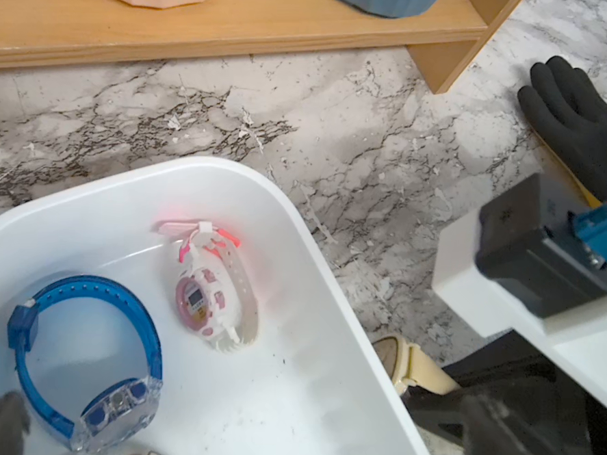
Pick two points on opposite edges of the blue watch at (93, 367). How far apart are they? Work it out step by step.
Actual size ≈ 7.6 cm
Edges: (51, 283), (128, 437)
Apparent size = sqrt((128 - 51)^2 + (437 - 283)^2) = 172 px
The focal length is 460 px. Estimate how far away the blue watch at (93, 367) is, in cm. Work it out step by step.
Distance from the camera = focal length * actual size / apparent size = 460 * 7.6 / 172 = 20.3 cm
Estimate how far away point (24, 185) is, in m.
0.273
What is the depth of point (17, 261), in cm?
20.9
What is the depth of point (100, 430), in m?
0.189
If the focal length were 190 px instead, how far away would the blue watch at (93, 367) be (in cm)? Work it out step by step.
Distance from the camera = focal length * actual size / apparent size = 190 * 7.6 / 172 = 8.4 cm
